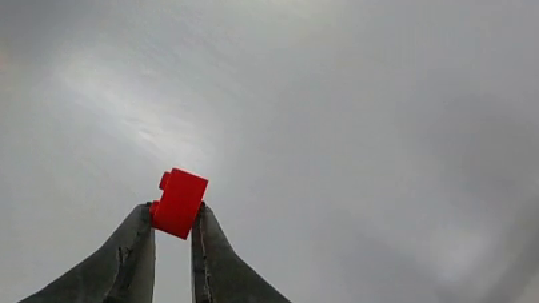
How long do you think the small red plastic brick seen at (174, 211) is in cm?
Answer:
Roughly 1.6 cm.
